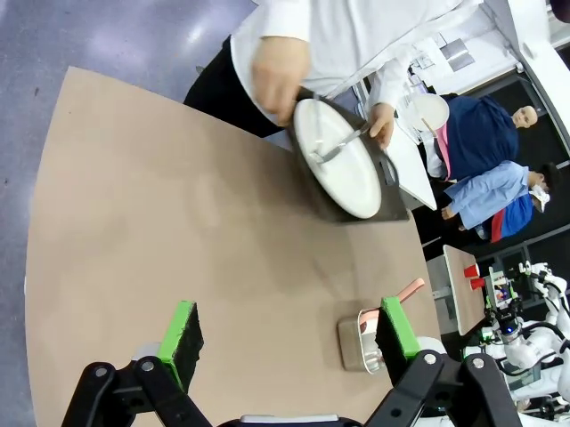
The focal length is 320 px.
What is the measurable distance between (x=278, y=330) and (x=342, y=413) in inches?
8.94

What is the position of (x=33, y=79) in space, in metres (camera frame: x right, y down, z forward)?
(-1.107, -0.612, 1.017)

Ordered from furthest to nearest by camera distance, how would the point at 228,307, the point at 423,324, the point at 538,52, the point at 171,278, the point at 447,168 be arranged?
the point at 538,52 > the point at 447,168 > the point at 423,324 > the point at 228,307 > the point at 171,278

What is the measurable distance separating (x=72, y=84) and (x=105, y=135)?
9.7 centimetres

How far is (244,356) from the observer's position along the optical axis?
1.395ft

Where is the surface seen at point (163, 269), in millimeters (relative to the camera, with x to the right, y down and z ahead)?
(-152, 64, 383)

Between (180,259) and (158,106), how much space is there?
0.242m

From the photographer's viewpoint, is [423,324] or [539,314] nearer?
[423,324]

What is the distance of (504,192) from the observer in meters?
1.904

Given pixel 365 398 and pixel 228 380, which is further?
pixel 365 398

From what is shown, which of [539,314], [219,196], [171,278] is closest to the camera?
[171,278]

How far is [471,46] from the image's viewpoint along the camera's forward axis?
3.558 metres

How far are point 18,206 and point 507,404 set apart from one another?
1.324 meters

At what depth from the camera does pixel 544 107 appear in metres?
3.025

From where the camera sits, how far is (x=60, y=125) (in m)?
0.326

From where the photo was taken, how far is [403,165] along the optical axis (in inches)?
54.82

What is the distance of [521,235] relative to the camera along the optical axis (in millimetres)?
3593

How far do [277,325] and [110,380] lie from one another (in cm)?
42.7

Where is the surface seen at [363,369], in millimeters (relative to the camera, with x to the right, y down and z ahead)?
(145, 278, 537)

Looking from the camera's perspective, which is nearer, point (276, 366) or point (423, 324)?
point (276, 366)

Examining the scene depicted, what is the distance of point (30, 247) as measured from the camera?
265 millimetres

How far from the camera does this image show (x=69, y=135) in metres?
0.334

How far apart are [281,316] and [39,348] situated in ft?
1.185
